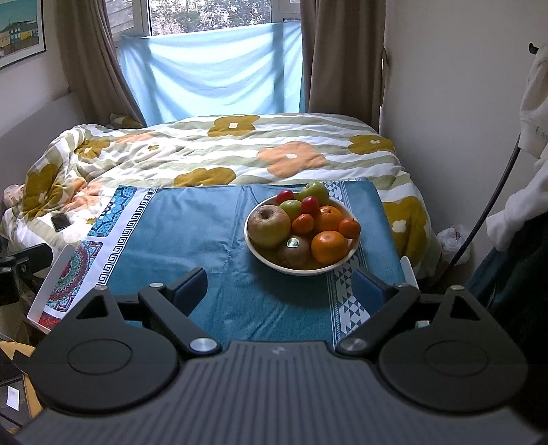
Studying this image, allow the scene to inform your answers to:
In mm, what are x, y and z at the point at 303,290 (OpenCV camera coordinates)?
(40, 122, 374)

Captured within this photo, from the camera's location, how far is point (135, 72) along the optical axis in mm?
1438

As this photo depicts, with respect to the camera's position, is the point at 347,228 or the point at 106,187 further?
the point at 106,187

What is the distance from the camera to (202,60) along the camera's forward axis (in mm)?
1452

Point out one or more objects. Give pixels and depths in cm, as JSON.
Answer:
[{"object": "brown kiwi", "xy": [294, 252], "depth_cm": 38.2}, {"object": "big brownish-green apple", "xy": [269, 226], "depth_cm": 39.6}, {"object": "large orange", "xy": [329, 247], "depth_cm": 37.7}, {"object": "round cream ceramic bowl", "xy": [301, 267], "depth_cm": 38.6}, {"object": "blue patterned cloth", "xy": [192, 233], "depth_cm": 47.7}]

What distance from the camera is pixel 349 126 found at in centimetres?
130.5

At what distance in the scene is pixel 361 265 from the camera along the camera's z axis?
1.323 ft

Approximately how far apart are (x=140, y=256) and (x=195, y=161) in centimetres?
73.3

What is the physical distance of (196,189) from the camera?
1.927 feet

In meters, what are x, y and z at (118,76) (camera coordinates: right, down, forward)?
(-1.117, -0.945, 1.355)

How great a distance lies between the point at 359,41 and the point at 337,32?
0.153m

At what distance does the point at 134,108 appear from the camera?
1565mm

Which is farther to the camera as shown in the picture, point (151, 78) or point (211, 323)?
point (151, 78)

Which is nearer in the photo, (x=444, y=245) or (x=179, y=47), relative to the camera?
(x=444, y=245)

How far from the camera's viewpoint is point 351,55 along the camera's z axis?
51.36 inches

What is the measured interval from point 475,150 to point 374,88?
0.891 meters

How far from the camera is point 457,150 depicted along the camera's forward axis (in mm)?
789

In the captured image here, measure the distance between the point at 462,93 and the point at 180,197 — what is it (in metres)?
1.006
